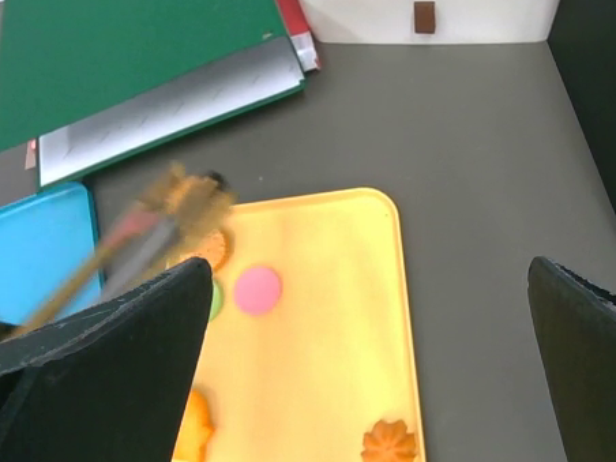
Query: A point one quarter of the way from the pink round toward the orange flower seen at [389, 454] lies on which side of the pink round, left or right?
Result: right
Query: If the orange flower seen at [389, 454] were turned to face toward the pink round, which way would it face in the image, left or right?
Result: left
Query: If you index the photo as a matrix with rows counted from the top, does the orange flower seen at [389, 454] sit in a later row than the pink round?
Result: yes
